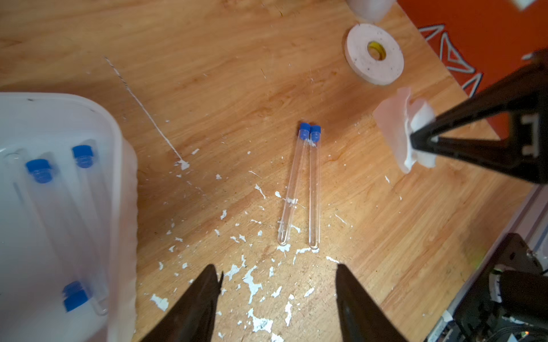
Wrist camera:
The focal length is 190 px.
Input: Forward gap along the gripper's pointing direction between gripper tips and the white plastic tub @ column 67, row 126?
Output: roughly 13.4 centimeters
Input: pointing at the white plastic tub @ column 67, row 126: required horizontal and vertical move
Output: 22.0 centimeters left / 3.2 centimeters up
